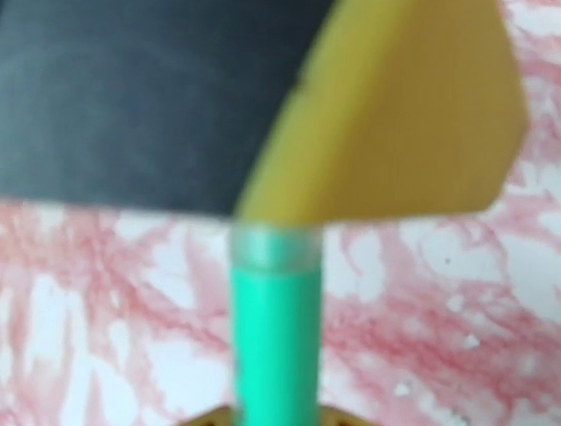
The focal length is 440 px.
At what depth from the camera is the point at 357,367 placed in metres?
0.18

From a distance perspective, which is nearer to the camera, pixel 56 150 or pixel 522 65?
pixel 56 150

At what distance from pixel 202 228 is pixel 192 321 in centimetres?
5.7

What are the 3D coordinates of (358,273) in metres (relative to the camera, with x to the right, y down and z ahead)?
(0.037, 0.029, 0.206)

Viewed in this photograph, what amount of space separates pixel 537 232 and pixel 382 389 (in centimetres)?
10.3

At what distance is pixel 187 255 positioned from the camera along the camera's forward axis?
0.25 metres

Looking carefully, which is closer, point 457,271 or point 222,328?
point 457,271

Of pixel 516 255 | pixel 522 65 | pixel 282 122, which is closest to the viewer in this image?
pixel 282 122

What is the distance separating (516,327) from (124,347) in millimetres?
215

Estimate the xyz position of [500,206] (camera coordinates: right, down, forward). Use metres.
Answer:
(0.107, -0.003, 0.191)

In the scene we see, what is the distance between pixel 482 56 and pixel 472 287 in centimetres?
16.6

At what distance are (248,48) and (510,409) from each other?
0.597 feet

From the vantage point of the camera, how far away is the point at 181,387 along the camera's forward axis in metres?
0.21

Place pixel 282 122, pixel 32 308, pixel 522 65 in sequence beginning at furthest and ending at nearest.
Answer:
pixel 32 308 → pixel 522 65 → pixel 282 122

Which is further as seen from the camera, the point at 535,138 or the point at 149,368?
the point at 149,368

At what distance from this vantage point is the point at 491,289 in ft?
0.58

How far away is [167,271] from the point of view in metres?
0.25

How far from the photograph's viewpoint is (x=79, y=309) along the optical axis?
0.893 feet

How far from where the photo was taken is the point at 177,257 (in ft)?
0.84

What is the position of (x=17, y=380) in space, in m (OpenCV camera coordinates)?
(-0.207, 0.130, 0.270)

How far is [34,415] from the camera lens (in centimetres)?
24.8

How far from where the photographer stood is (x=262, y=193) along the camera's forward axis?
3.1cm

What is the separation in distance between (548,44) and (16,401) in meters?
0.46
